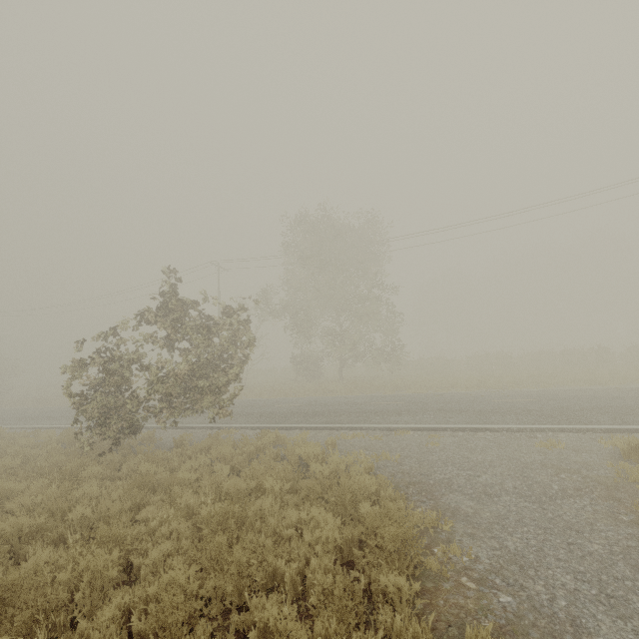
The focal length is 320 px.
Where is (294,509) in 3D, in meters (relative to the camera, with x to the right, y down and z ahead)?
(-0.43, 3.25, 5.46)

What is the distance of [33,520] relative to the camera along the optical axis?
18.5 ft

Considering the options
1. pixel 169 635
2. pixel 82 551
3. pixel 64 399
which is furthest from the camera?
pixel 64 399

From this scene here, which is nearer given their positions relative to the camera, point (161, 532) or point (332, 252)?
point (161, 532)

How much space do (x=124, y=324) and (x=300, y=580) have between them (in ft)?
30.8

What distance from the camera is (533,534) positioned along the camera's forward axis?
4832 millimetres

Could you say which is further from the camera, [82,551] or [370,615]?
[82,551]

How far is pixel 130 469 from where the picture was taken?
8.59 metres

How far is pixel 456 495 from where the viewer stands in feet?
20.4

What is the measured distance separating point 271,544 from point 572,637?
3.40 m

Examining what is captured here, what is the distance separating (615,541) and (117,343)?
12.8 metres

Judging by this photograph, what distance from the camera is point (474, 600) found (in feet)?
12.1

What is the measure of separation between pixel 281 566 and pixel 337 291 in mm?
20365

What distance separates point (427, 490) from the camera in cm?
647

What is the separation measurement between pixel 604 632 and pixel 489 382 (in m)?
16.5

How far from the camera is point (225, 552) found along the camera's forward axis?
4168 millimetres

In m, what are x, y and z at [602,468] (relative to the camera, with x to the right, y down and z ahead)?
(5.73, 3.02, 6.46)

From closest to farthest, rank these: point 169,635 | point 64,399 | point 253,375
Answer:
point 169,635 < point 64,399 < point 253,375

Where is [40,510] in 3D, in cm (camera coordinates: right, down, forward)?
(-496, 340, 568)

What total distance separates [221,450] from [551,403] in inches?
447

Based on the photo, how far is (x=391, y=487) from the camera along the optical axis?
20.9 feet
